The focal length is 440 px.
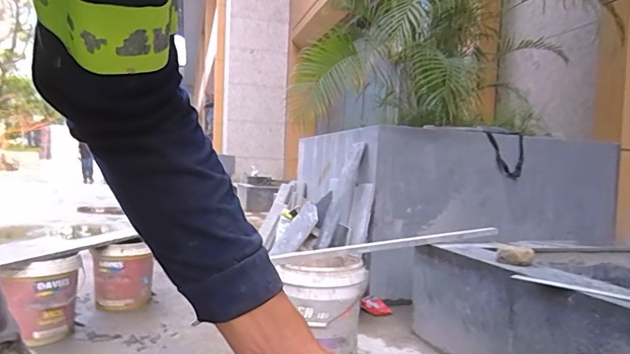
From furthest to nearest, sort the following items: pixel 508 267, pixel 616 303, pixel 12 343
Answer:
pixel 508 267 > pixel 616 303 > pixel 12 343

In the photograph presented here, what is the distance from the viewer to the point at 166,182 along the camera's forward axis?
13.27 inches

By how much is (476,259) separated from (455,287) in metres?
0.178

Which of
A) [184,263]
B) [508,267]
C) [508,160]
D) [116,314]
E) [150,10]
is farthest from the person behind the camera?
[508,160]

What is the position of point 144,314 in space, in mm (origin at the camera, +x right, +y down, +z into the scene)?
(-897, 728, 2266)

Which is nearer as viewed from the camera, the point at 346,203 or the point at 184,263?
the point at 184,263

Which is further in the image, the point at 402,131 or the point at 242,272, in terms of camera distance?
the point at 402,131

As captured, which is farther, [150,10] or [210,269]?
[210,269]

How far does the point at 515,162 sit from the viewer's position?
2.617 metres

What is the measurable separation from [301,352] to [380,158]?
2.053 meters

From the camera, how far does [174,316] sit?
2272mm

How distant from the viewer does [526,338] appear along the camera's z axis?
1307 mm

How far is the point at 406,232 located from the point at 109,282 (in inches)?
61.82

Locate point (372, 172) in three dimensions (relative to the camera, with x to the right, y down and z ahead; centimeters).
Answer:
(31.6, -2.0, 240.3)

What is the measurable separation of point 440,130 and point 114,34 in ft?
8.445

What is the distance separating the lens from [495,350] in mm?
1451

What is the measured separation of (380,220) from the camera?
2.405 m

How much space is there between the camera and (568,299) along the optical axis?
115.5 centimetres

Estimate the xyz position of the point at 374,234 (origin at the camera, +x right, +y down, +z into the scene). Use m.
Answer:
(0.326, 0.319, 2.384)

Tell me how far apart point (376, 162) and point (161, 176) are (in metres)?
2.109

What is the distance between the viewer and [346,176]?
2.717 metres

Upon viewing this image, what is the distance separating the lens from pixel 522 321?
1315 millimetres

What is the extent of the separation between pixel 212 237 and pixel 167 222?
3.6 centimetres
